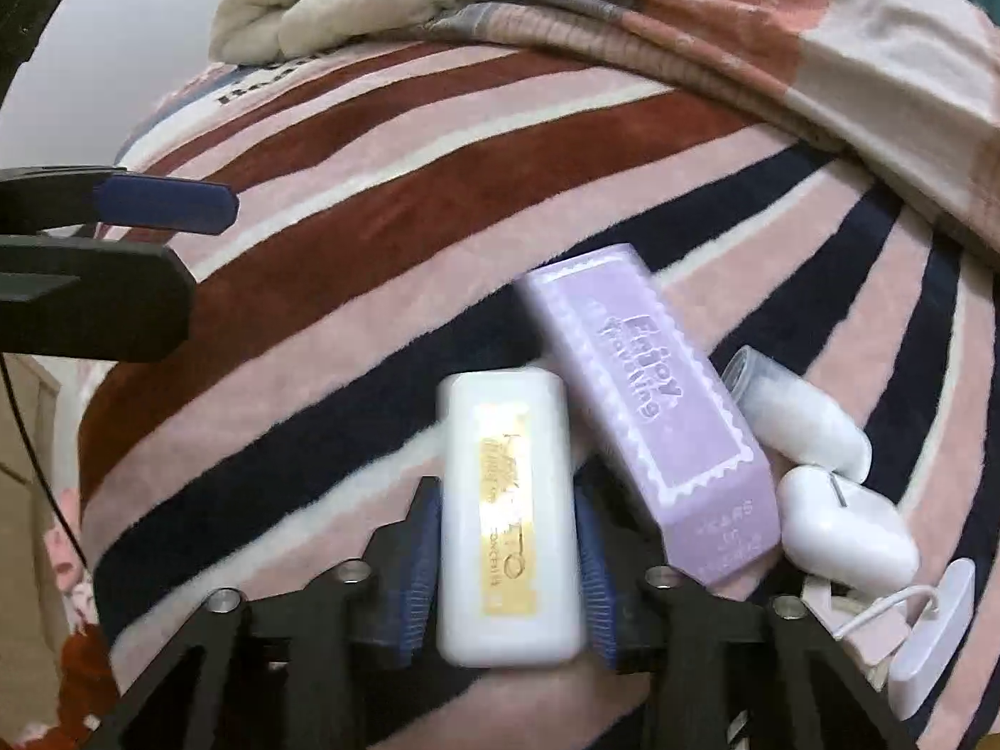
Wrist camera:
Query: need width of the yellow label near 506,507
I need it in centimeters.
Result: 1.3 centimeters wide.
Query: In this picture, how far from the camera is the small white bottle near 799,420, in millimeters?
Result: Looks like 114 millimeters.
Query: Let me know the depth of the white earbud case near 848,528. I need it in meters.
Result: The camera is 0.085 meters from the white earbud case near 848,528.
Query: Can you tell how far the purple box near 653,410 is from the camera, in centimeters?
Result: Around 10.6 centimeters.
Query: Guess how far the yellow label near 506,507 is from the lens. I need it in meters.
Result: It's roughly 0.105 meters from the lens.
